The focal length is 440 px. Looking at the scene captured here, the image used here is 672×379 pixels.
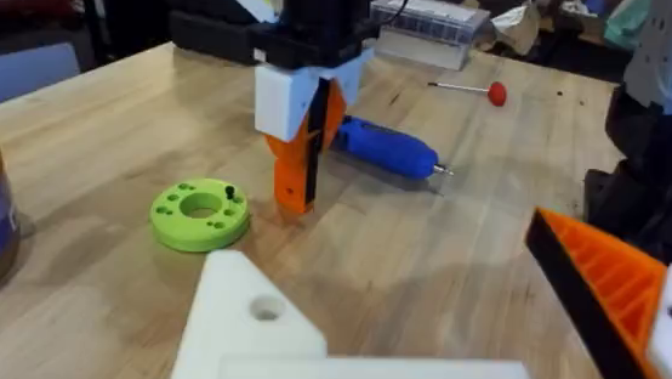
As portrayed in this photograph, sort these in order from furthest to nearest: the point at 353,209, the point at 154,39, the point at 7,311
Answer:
the point at 154,39 > the point at 353,209 > the point at 7,311

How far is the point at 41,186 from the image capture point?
43.4 centimetres

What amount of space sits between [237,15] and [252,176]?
0.34 meters

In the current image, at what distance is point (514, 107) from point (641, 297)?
60.2 cm

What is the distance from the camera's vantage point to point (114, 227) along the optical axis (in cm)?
39.8

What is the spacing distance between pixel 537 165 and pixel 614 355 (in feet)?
1.44

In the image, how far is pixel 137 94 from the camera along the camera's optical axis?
0.62 m

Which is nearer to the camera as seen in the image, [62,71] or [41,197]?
[41,197]

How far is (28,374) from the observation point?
28.0 centimetres

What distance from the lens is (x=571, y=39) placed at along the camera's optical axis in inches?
59.80

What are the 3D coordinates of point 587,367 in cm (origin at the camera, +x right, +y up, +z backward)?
(19.0, -13.4, -33.5)

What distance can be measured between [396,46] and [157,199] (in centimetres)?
58.8

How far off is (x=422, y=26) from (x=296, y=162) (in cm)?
50.7

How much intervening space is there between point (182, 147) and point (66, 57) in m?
1.14

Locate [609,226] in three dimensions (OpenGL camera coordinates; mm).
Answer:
(274, -37, -449)

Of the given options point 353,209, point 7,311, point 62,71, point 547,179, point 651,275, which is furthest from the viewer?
point 62,71

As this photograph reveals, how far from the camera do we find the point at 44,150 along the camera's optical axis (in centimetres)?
48.5

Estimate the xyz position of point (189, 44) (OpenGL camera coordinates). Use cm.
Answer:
(-25.1, 24.8, -75.9)

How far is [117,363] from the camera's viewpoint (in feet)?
0.96

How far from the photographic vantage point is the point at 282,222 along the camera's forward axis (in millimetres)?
430

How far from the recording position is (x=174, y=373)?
4.41 inches

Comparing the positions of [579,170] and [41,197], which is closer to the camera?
[41,197]

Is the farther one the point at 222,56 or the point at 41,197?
the point at 222,56
